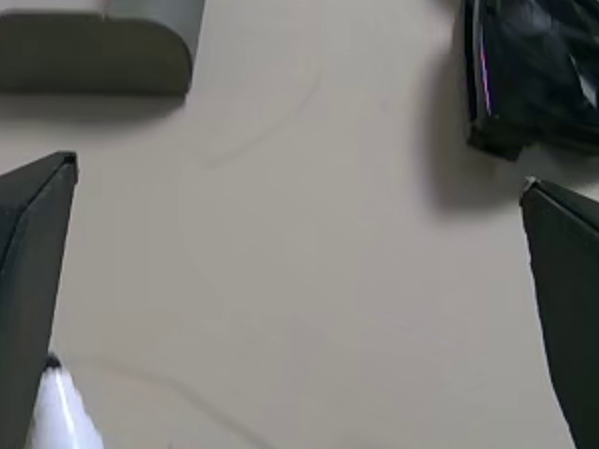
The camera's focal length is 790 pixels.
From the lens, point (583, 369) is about 10.9 cm away.
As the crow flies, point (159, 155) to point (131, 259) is 3.4 cm.
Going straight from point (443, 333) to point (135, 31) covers 10.6 cm.
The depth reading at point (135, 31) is 19.9 cm.
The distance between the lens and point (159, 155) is 20.6 cm.
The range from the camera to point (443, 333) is 17.7 cm.
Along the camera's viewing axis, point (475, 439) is 16.2 cm out.
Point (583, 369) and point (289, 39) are 15.3 cm apart.
